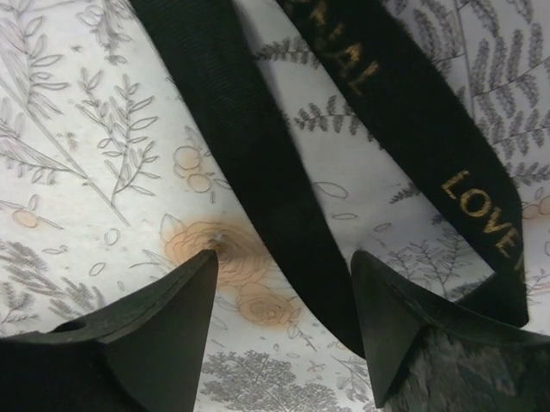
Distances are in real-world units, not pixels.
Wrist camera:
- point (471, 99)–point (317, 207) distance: 5.9 centimeters
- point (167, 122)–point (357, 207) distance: 7.0 centimeters
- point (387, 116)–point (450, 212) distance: 4.5 centimeters
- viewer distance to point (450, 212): 12.7 centimeters
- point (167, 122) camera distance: 11.6 centimeters
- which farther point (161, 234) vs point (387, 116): point (161, 234)
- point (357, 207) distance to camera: 13.3 centimeters
